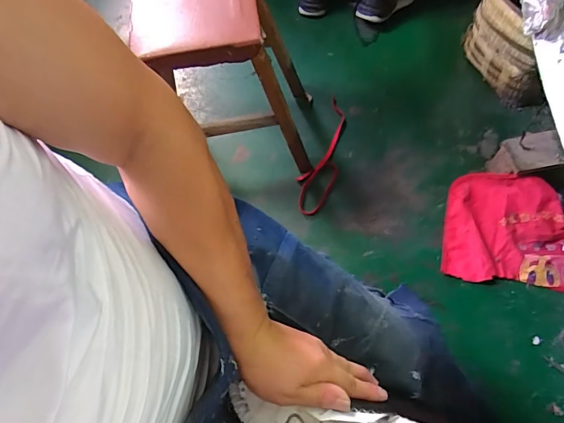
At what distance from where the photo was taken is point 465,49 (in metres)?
1.112

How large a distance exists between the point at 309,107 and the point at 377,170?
0.278 metres

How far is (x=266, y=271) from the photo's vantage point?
16.94 inches

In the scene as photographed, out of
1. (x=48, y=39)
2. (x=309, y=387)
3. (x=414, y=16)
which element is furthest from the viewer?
(x=414, y=16)

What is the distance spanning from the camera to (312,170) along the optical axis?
3.486 feet

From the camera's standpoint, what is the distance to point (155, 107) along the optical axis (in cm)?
29.6

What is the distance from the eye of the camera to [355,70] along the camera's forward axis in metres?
1.234

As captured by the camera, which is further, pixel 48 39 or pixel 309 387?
pixel 309 387

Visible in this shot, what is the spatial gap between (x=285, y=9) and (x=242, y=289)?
124.0 centimetres

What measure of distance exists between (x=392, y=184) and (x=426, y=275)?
253 millimetres

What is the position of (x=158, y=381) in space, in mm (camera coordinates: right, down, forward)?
(-92, 127, 295)

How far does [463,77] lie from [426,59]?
12.4 centimetres

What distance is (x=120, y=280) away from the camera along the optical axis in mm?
290

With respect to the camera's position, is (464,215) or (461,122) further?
(461,122)

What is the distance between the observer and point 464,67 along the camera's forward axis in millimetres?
1144

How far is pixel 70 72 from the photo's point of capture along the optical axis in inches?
8.97

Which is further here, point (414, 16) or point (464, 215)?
point (414, 16)

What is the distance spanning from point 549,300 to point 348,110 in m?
0.687

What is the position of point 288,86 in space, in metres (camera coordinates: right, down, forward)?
(0.018, -0.350, 1.107)

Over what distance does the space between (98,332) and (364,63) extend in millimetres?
1170

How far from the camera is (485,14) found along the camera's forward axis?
39.02 inches

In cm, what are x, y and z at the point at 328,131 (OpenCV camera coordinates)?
(13.6, -23.1, 114.5)

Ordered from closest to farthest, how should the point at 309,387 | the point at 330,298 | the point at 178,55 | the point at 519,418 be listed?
the point at 309,387
the point at 330,298
the point at 178,55
the point at 519,418
